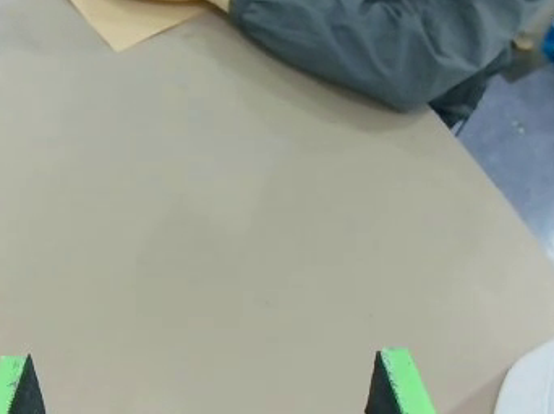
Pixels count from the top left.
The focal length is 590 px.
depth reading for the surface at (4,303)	449 millimetres
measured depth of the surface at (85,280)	471 millimetres
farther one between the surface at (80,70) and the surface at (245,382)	the surface at (80,70)
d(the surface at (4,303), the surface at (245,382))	210 millimetres
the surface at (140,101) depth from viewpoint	568 millimetres
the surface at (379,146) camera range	588 millimetres
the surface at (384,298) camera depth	509 millimetres
